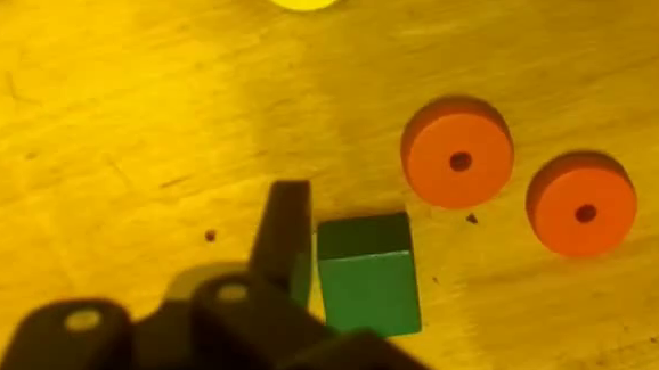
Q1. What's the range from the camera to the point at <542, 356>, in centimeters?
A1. roughly 32.4 centimeters

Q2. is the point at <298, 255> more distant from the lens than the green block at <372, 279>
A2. no

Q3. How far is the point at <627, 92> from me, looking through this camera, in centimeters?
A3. roughly 27.4 centimeters

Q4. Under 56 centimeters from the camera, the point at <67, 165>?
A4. yes

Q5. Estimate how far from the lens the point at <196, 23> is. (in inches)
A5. roughly 10.3 inches

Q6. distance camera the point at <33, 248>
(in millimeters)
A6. roughly 301 millimeters

